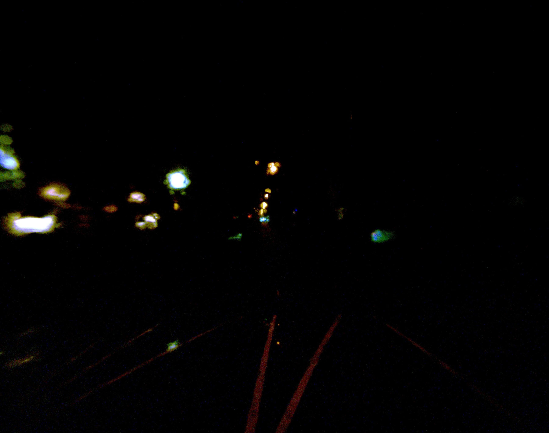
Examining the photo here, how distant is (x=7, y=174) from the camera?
6.55 meters

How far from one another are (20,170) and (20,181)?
0.38 metres

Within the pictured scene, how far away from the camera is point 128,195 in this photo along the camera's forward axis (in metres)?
8.93

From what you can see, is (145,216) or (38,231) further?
(145,216)

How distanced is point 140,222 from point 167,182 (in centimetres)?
340

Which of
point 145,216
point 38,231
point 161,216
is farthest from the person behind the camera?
point 161,216

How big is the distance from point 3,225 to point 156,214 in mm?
4562

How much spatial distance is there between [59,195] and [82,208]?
0.95 m

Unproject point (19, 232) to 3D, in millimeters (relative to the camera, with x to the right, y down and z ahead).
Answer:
(-8817, 480, 6632)

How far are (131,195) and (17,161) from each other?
10.9 ft

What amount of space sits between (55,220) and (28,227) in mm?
664

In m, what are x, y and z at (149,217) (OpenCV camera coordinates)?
(-6.21, -0.05, 9.50)

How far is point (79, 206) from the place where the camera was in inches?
319

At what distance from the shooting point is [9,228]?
660cm

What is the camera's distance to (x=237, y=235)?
13.2 metres

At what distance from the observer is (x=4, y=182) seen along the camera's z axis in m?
6.48

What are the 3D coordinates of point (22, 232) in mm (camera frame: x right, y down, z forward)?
(-8789, 479, 6699)

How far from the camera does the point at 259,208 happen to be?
57942mm

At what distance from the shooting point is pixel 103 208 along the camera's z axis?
8642 millimetres

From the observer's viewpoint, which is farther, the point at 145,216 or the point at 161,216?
the point at 161,216

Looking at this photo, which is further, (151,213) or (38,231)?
(151,213)

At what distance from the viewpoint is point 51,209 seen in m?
7.24

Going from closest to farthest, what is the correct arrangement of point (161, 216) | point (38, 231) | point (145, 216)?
point (38, 231) → point (145, 216) → point (161, 216)
